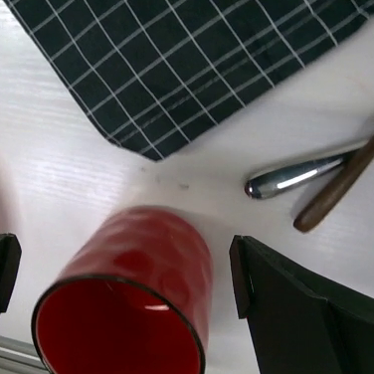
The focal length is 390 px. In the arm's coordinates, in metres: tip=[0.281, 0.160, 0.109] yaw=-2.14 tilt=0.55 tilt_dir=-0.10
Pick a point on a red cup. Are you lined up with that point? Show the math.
Red cup: at (120, 346)
Spot straight below the gripper: (172, 167)
Gap right in the picture ≈ -0.019 m
Gap up in the picture ≈ -0.101 m
Picture right, in the arm's axes = (cos(yaw), sin(yaw)) = (cos(-2.14), sin(-2.14)) = (-0.539, -0.842)
Picture up, in the arm's axes = (-sin(yaw), cos(yaw)) = (0.842, -0.539)
Move = gap right × picture right + gap up × picture up = -0.019 × (-0.539, -0.842) + (-0.101) × (0.842, -0.539) = (-0.075, 0.070) m
Target = tip + move = (0.281, 0.160) + (-0.075, 0.070) = (0.206, 0.230) m
Length of the move = √((-0.075)² + 0.070²) = 0.103 m
Lined up (within 0.02 m)? 0.103 ≥ 0.02, so no
